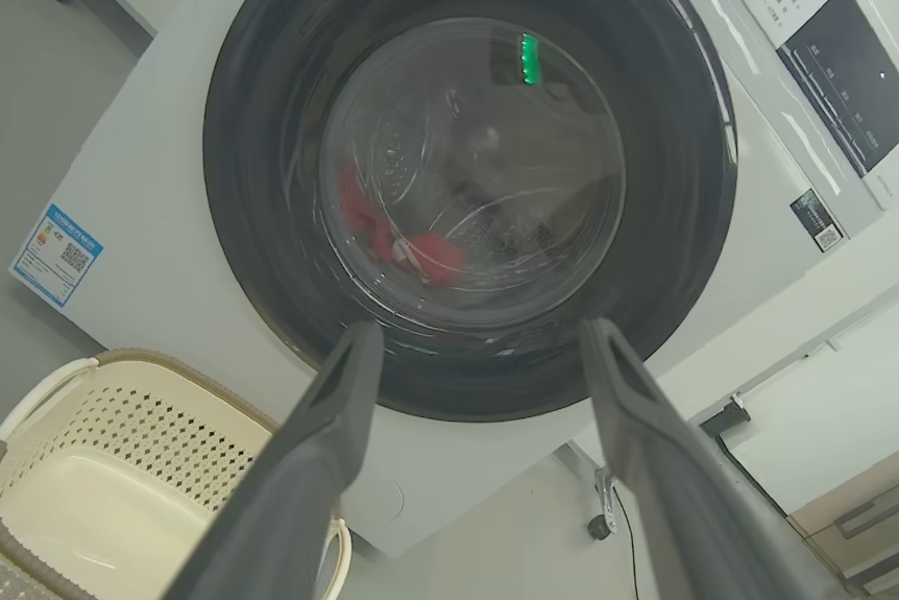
Using the camera axes x right, y down, z forward, what are the x, y, z coordinates of the blue sticker in cm?
=> (-41.2, -2.7, 49.6)
